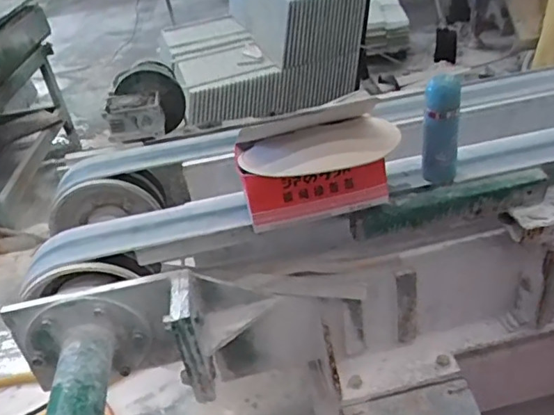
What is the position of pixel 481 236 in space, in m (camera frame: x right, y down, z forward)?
(0.434, 0.060, 1.114)

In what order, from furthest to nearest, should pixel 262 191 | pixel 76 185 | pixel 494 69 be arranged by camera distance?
pixel 494 69, pixel 76 185, pixel 262 191

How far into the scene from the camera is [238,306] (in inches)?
40.52

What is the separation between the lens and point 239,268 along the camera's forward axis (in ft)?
3.638

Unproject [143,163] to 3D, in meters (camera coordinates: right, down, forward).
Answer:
(-0.313, -0.104, 1.265)

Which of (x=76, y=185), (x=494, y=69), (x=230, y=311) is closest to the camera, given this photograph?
(x=230, y=311)

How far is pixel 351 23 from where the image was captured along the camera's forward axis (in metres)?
2.213

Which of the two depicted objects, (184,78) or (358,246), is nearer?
(358,246)

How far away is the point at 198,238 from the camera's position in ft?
3.243

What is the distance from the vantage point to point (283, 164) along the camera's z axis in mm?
862

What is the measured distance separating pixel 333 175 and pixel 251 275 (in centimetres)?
29.9

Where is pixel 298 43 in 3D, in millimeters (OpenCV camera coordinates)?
(95, -732, 2396)

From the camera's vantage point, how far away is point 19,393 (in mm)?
1756

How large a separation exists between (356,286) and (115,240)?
1.553 feet

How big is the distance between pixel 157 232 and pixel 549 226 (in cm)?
73.7

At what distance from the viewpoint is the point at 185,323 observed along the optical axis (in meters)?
0.884

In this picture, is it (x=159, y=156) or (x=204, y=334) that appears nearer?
(x=204, y=334)

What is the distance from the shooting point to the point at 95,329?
984mm

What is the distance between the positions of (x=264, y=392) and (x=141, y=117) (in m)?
0.890

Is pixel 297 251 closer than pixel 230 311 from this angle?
No

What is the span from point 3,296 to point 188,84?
1253 millimetres

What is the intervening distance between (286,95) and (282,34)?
1.545 ft

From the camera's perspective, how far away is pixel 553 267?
1039mm
